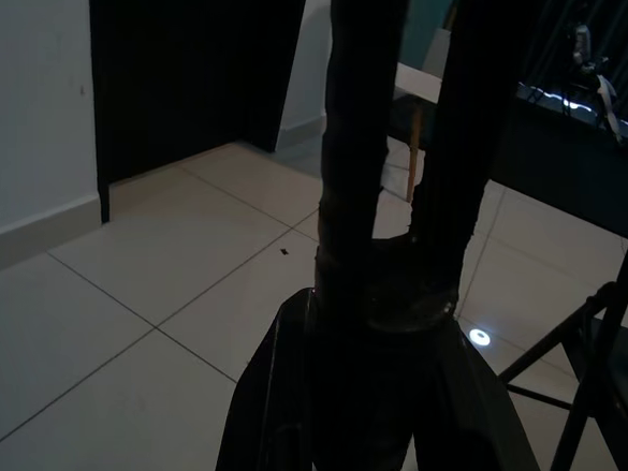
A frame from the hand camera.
I need the actual distance from pixel [101, 188] to pixel [452, 407], not the on-screen one. Report lengths in m. -> 1.145
what depth is pixel [32, 219] at
Report lengths in m. -> 0.961
Find the depth of pixel [82, 269]. Report lengths in m. -> 1.008
Which is the far one, pixel [101, 188] or pixel [186, 359]? -> pixel [101, 188]
Is pixel [69, 123] in excess of 1.7 meters from the lens? (yes/no) -> No.
Give me the direct distance from pixel [186, 359] to pixel [69, 123]. Report lengths in m. -> 0.566
